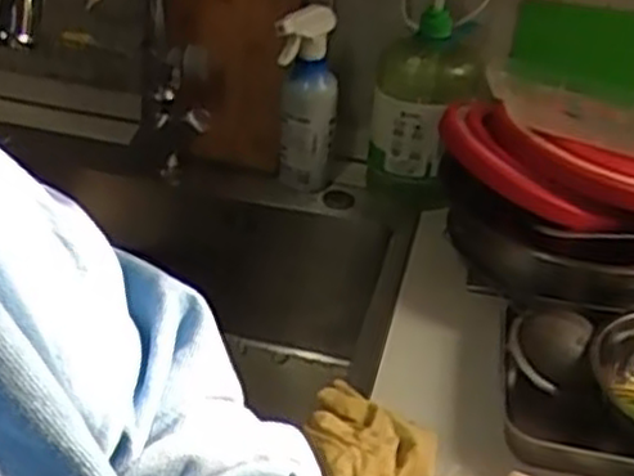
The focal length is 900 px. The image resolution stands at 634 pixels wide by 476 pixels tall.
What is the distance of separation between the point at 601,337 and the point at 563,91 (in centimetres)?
33.9

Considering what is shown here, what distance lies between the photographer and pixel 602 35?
96.9 cm

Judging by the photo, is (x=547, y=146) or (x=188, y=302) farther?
(x=547, y=146)

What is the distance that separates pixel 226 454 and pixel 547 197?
2.022 feet

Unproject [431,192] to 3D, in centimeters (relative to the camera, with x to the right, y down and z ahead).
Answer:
(13.5, -5.4, 106.5)

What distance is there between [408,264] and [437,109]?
0.179 meters

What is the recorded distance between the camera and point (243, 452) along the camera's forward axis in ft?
1.012

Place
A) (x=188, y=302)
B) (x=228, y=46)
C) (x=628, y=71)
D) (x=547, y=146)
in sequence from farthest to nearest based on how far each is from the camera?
(x=228, y=46) → (x=628, y=71) → (x=547, y=146) → (x=188, y=302)

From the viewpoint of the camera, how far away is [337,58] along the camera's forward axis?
117.3cm

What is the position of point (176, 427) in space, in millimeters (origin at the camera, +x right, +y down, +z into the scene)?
(-48, 65, 306)

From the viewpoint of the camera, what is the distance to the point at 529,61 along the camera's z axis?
103.0 centimetres

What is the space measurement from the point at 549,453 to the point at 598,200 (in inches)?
9.84

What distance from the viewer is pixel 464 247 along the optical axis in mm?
958

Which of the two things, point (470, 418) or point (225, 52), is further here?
point (225, 52)

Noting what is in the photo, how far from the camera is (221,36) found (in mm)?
1146

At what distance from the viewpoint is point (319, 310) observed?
1125mm

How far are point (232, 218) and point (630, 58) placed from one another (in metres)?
0.499

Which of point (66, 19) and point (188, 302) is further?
point (66, 19)

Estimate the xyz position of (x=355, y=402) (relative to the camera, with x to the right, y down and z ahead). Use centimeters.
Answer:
(3.4, 14.3, 79.1)

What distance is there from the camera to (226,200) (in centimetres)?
111.0

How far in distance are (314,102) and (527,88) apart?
0.804ft

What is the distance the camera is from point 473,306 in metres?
0.942

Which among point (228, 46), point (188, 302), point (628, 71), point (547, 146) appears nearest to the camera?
point (188, 302)
